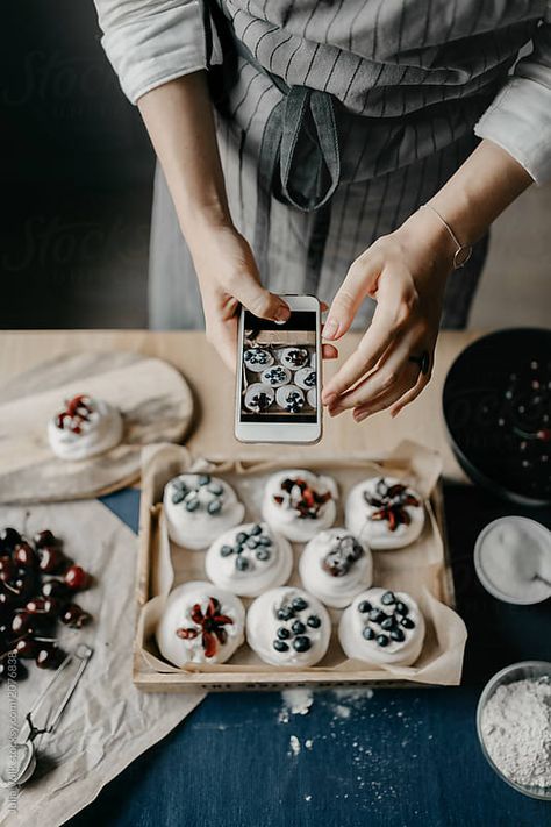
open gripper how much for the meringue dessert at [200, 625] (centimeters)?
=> 8.9
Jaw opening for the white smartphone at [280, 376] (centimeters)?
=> 6.8
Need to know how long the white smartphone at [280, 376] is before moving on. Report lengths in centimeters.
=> 12.0
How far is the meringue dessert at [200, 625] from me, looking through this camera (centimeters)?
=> 117.0
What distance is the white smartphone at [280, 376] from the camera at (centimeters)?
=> 89.9
